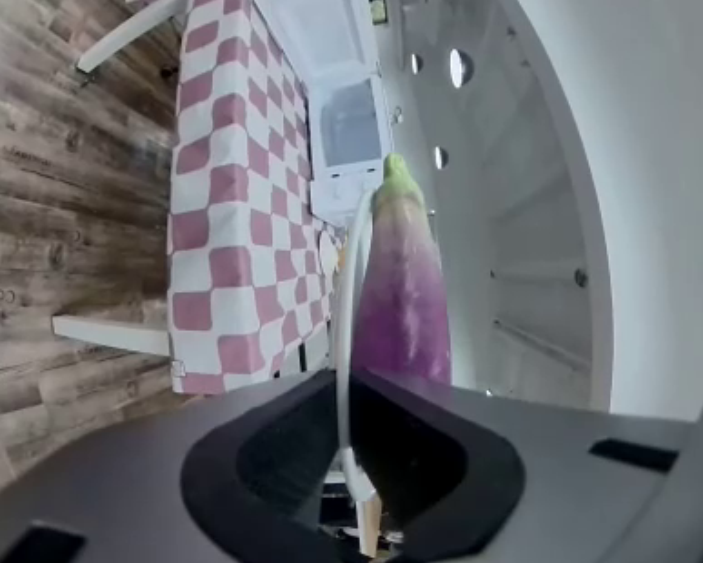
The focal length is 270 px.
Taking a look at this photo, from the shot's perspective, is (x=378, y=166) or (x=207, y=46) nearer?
(x=207, y=46)

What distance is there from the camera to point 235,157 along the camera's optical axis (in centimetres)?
39.2

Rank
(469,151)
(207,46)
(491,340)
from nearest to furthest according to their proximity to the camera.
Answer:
(207,46) < (469,151) < (491,340)

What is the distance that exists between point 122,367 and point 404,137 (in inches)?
246.36

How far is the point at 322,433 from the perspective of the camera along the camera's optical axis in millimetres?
102

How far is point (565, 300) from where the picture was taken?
10.791 ft

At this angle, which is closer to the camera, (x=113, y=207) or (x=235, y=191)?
(x=235, y=191)

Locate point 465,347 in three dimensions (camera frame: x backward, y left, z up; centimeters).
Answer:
(-596.5, -252.8, -151.7)

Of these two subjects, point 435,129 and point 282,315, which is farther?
point 435,129

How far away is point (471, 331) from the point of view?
19.189 ft

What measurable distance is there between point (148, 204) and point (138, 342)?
30.01 inches

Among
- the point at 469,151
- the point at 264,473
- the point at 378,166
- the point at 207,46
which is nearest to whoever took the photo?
the point at 264,473

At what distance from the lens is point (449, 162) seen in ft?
17.291

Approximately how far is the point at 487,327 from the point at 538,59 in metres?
5.385

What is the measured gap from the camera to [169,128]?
102.3 cm

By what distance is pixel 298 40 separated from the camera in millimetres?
529

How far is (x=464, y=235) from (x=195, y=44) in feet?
19.083

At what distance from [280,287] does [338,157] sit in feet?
1.442

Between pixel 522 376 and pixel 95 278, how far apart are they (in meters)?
5.958

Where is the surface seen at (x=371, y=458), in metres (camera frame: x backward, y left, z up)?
(-0.102, -0.008, -0.070)

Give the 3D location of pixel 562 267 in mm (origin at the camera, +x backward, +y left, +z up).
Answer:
(-3266, -2853, 87)

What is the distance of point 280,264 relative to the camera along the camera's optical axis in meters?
0.543

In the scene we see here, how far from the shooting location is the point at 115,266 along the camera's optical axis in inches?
32.07
